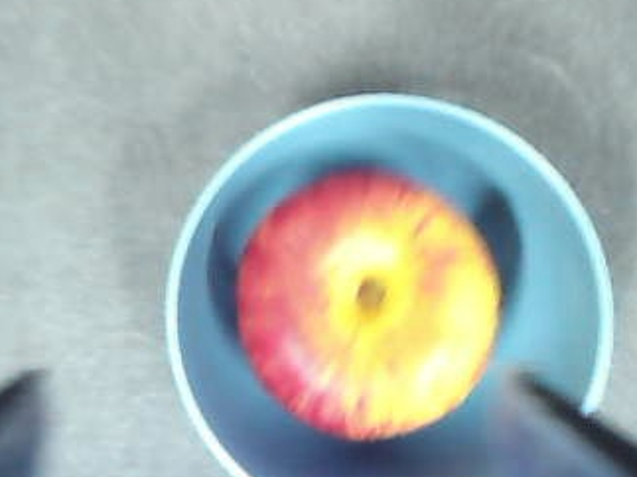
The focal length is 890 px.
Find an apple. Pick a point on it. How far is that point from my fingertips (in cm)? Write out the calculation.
Where the fingertips would meet: at (281, 391), depth: about 13.4 cm
Apple: at (369, 290), depth: about 23.5 cm
Forward = object depth - fingertip depth = 23.5 - 13.4 = 10.1 cm
Right of the fingertips: about 2.3 cm
Down from the fingertips: about -0.7 cm
Distance = sqrt(forward^2 + right^2 + down^2) = sqrt(10.1^2 + 2.3^2 + (-0.7)^2) = 10.4 cm
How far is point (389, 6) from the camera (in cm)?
30.5
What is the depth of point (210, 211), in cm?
25.7
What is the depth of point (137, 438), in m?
0.311
